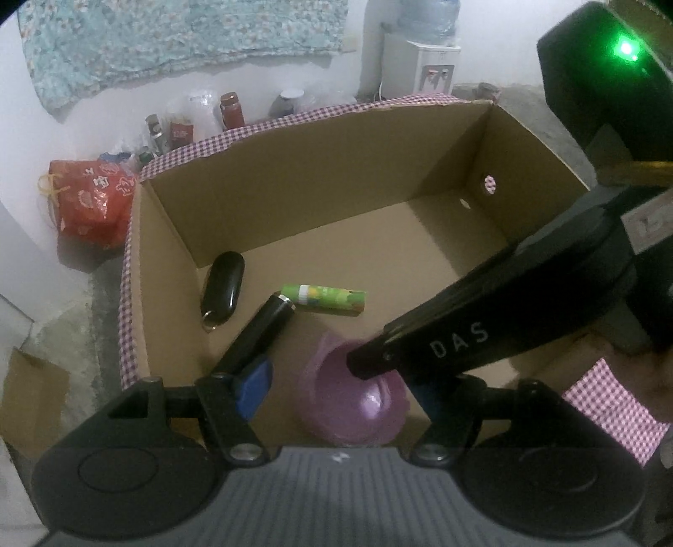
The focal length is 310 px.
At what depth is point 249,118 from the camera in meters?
1.225

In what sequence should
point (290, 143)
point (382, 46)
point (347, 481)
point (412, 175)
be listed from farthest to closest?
point (382, 46) → point (412, 175) → point (290, 143) → point (347, 481)

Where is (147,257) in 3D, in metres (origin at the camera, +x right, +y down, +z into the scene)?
(-0.125, -0.019, 0.173)

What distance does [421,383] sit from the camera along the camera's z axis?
11.6cm

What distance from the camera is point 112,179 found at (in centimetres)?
70.5

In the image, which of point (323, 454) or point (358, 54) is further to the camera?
point (358, 54)

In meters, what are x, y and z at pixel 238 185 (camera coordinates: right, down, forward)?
(-0.085, -0.082, 0.236)

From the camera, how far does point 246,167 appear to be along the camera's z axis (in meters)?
0.225

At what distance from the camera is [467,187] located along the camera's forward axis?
1.129 feet

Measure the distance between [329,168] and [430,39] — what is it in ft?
4.185

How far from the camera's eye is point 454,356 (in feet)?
0.328

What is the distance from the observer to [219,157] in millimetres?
207

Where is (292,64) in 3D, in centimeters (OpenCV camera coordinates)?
(-21.6, -95.3, 109.3)

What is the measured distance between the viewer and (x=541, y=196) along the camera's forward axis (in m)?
0.243

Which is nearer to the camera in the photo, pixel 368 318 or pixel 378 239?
pixel 368 318

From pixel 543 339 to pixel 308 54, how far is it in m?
1.424

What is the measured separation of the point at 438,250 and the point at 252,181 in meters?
0.192

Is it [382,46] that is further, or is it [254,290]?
[382,46]

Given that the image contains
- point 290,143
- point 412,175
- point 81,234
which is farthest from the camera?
point 81,234

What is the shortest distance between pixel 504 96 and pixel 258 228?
2003 mm

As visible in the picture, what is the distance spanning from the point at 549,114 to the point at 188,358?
2.274 metres

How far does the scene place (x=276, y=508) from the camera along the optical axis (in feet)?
0.144

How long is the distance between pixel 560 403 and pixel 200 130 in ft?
4.534
